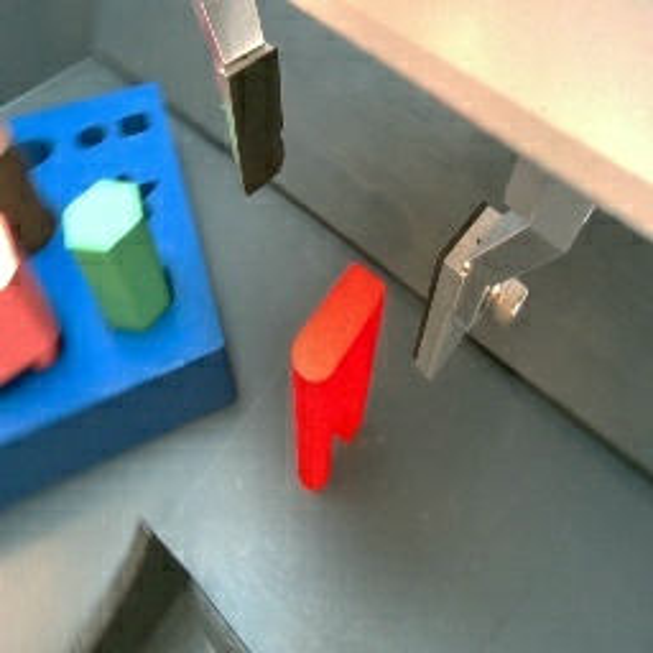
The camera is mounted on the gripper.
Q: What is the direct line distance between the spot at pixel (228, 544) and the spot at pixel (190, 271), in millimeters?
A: 126 millimeters
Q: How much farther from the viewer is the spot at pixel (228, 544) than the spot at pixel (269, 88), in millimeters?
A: 93 millimeters
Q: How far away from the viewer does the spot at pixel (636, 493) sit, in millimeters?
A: 245 millimeters
